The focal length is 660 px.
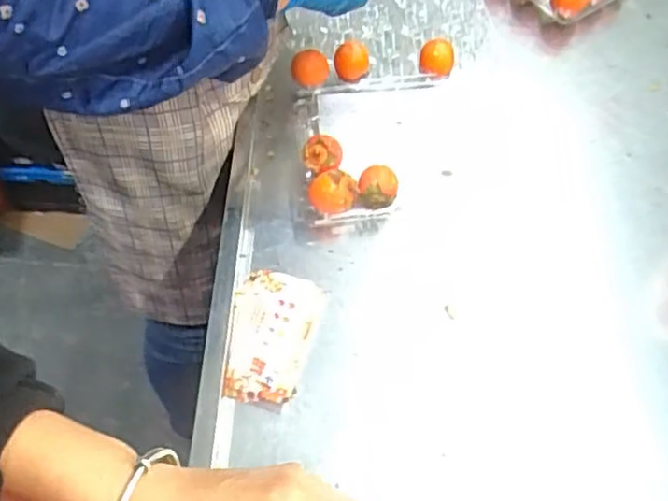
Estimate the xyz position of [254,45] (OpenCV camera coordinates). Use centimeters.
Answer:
(-6.0, -15.4, 49.4)

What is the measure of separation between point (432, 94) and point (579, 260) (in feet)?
0.773

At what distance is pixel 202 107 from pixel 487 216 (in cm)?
29.7

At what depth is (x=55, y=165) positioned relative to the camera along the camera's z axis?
1455 mm

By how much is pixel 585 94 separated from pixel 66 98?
0.562 meters

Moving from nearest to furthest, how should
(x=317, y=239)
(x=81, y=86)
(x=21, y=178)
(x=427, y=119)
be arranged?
(x=81, y=86)
(x=317, y=239)
(x=427, y=119)
(x=21, y=178)

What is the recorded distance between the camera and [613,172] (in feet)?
2.282

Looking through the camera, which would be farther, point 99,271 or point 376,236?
point 99,271

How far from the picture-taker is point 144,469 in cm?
32.1

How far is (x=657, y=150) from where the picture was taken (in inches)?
28.02

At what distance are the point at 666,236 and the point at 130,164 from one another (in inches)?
20.77

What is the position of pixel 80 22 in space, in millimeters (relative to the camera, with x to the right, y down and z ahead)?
(-161, -145, 413)

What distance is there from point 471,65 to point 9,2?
0.520m

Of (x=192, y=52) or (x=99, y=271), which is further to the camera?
(x=99, y=271)

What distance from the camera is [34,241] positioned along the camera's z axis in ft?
5.150

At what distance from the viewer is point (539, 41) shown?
2.682ft

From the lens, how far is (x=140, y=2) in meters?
0.434

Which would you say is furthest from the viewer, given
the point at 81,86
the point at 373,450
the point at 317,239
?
the point at 317,239

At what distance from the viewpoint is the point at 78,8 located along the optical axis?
1.337ft

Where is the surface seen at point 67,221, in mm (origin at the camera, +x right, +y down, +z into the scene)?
(-650, -70, 1584)

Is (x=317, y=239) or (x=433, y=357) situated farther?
(x=317, y=239)

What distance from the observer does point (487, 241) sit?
2.124ft

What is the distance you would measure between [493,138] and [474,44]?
0.132m
